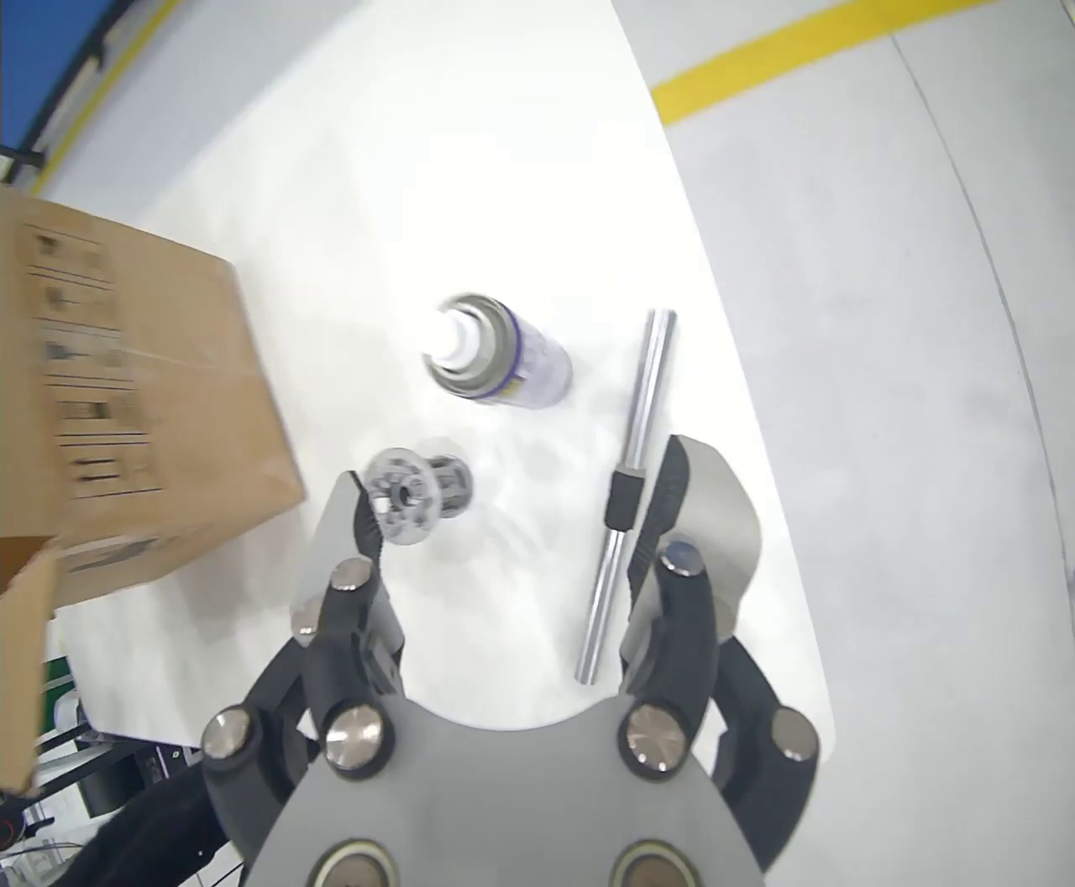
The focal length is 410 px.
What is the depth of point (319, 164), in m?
0.31
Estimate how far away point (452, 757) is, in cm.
6.0
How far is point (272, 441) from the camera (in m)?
0.34
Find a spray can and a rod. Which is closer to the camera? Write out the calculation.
Spray can: pixel (483, 352), depth ≈ 16.6 cm
Rod: pixel (628, 479), depth ≈ 22.9 cm
Depths: 16.6 < 22.9
Answer: spray can
